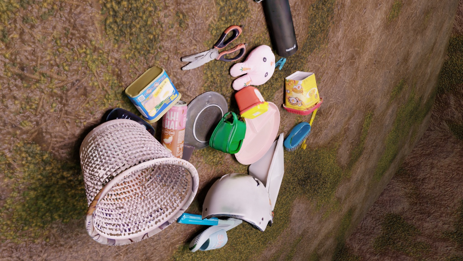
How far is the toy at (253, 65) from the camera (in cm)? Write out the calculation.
Edge pixels: (232, 87), (274, 54)
True size across the view ≈ 15.5 cm
Size in the image = sqrt((274 - 232)^2 + (87 - 54)^2) = 53 px
Focal length ≈ 330 px
Depth = focal length * true size / size in the image = 330 * 15.5 / 53 = 96.5 cm
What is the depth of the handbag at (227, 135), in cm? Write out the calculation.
Edge pixels: (234, 112), (217, 150)
True size across the view ≈ 12.0 cm
Size in the image = sqrt((234 - 217)^2 + (150 - 112)^2) = 42 px
Depth = focal length * true size / size in the image = 330 * 12.0 / 42 = 94.3 cm
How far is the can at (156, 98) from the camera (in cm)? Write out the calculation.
Edge pixels: (140, 75), (166, 111)
True size across the view ≈ 10.1 cm
Size in the image = sqrt((166 - 140)^2 + (111 - 75)^2) = 44 px
Depth = focal length * true size / size in the image = 330 * 10.1 / 44 = 75.8 cm
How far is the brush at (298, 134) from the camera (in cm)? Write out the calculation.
Edge pixels: (308, 123), (286, 149)
True size across the view ≈ 13.8 cm
Size in the image = sqrt((308 - 286)^2 + (149 - 123)^2) = 34 px
Depth = focal length * true size / size in the image = 330 * 13.8 / 34 = 133.9 cm
